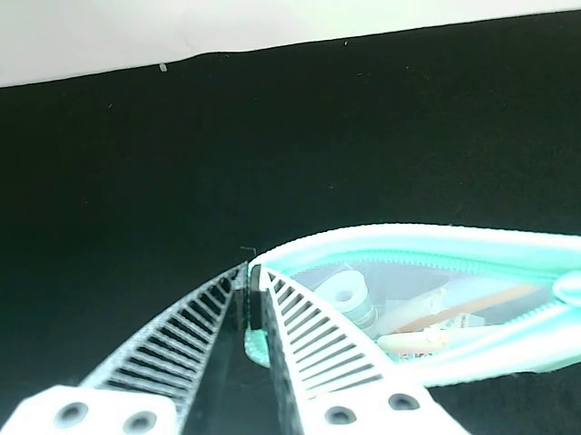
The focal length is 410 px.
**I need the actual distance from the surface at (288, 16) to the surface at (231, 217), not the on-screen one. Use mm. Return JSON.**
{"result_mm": 140}

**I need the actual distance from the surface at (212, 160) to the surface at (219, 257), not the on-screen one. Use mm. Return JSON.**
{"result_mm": 66}

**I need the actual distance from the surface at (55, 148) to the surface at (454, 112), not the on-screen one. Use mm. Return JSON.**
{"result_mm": 268}

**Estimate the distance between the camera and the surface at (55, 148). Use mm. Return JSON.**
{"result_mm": 283}

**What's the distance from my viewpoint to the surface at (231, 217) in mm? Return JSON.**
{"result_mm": 275}

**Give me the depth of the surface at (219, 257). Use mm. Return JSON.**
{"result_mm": 275}

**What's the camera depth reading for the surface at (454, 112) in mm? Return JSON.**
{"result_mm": 266}

